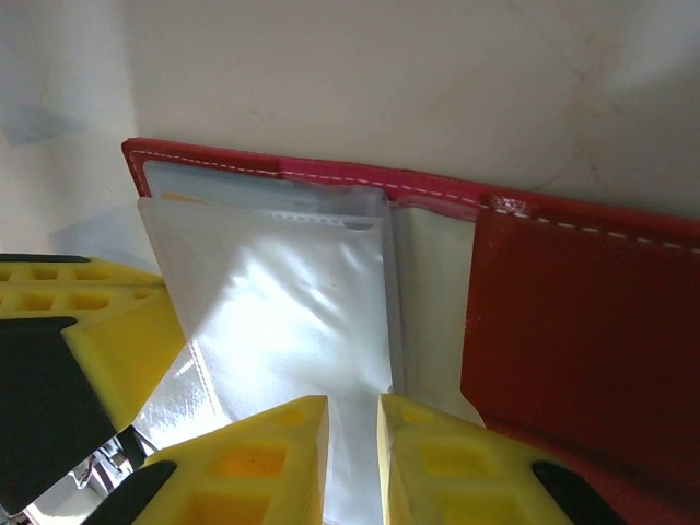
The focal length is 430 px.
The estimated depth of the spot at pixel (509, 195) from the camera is 6.5 cm.
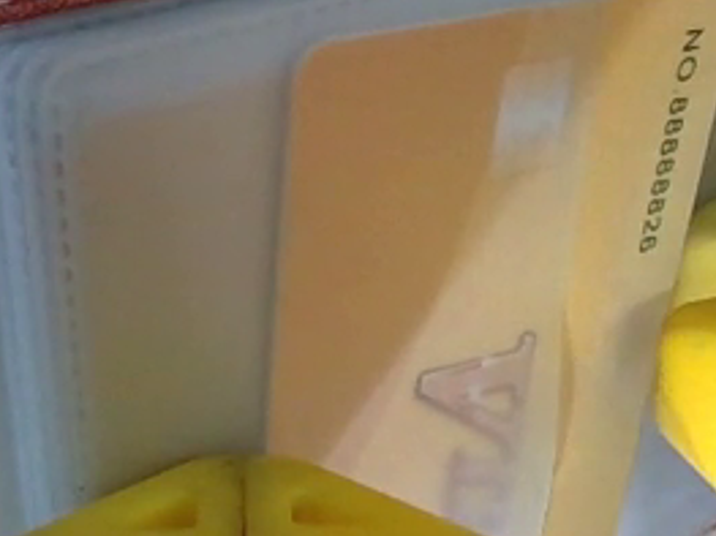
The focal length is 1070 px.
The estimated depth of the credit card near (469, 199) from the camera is 10.0 cm.
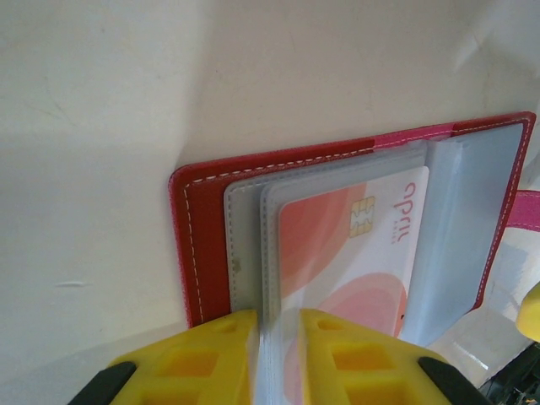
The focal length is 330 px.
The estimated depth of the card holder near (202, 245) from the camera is 7.6 cm.
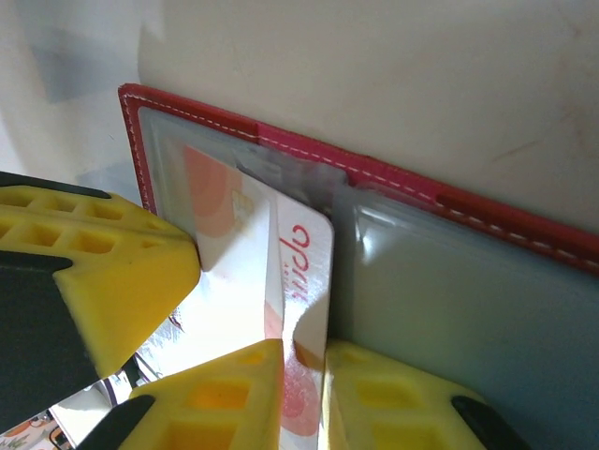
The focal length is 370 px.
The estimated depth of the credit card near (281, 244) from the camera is 8.3 cm.
